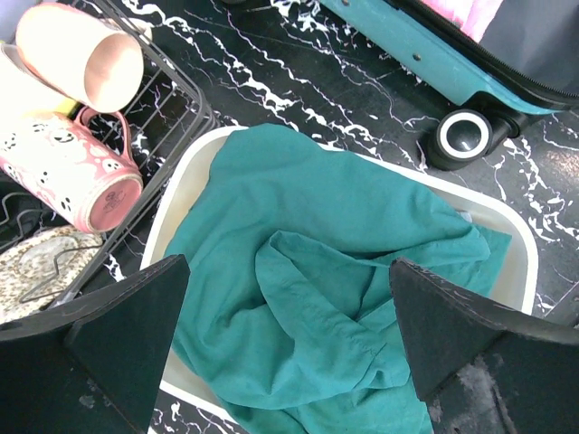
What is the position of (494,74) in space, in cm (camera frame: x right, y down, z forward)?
(17.2, -12.3, 29.5)

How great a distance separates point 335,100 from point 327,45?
0.221ft

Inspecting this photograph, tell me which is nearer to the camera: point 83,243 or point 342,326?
point 342,326

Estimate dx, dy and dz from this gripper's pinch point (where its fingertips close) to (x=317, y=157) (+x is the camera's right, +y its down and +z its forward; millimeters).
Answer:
(22, -67, 121)

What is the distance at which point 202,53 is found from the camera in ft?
1.42

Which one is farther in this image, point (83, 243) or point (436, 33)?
point (83, 243)

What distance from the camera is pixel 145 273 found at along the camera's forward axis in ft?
0.39

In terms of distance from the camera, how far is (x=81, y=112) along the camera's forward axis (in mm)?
400

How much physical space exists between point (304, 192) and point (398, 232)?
7.9 centimetres

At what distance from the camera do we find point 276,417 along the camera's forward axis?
0.32 m

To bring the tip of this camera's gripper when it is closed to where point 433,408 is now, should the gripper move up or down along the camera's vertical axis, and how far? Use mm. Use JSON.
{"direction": "down", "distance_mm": 37}

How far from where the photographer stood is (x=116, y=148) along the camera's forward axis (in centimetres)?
43.7

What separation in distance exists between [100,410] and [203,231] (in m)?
0.21

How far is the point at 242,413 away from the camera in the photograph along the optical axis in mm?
315

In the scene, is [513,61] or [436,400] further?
[513,61]

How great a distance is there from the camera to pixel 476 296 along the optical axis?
0.331 feet

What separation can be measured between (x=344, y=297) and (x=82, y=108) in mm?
360

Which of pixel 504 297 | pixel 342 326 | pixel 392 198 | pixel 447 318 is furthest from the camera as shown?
pixel 504 297

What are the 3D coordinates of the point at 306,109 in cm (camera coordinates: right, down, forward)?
(1.8, -13.1, 41.8)

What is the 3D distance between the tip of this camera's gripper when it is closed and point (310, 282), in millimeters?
176

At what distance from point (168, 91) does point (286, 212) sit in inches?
10.41

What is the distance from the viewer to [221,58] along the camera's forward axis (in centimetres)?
43.1

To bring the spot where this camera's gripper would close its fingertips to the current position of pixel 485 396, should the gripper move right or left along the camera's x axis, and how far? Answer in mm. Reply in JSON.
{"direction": "right", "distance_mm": 45}

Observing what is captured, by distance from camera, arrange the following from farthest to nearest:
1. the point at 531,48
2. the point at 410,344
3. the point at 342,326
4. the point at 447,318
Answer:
the point at 531,48
the point at 342,326
the point at 410,344
the point at 447,318

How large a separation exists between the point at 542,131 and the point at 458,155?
0.12 meters

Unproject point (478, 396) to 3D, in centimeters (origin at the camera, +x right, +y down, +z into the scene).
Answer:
(4.3, 4.1, 8.0)

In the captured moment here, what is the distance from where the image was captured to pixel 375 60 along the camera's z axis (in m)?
0.41
